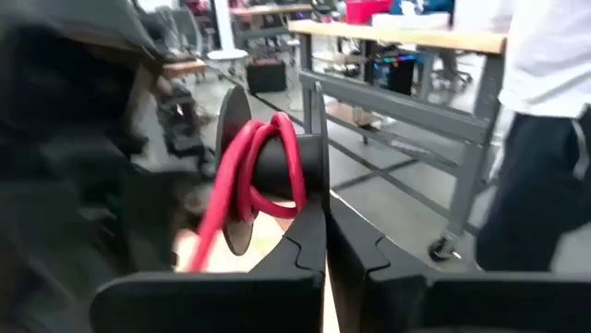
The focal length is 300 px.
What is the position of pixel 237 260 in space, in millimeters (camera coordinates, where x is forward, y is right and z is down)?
(477, -90, 154)

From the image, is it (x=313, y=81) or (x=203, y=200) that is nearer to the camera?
(x=203, y=200)

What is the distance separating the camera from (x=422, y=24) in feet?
3.72

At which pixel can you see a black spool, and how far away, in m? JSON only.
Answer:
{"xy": [276, 171], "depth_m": 0.114}

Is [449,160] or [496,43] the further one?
[449,160]

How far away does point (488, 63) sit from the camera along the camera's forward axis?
39.15 inches

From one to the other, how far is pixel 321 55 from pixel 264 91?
84.78 inches

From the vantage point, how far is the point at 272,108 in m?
3.49

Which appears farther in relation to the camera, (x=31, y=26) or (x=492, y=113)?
(x=492, y=113)

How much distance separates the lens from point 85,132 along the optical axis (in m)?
0.12

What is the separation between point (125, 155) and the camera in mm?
129

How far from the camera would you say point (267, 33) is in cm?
453.4

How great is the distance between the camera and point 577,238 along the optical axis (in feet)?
5.01

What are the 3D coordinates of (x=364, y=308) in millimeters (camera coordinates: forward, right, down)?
(62, 15, 30)

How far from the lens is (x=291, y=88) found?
4117mm

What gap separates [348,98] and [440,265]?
3.144 ft

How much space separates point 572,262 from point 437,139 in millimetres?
845

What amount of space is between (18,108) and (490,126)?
1264 mm
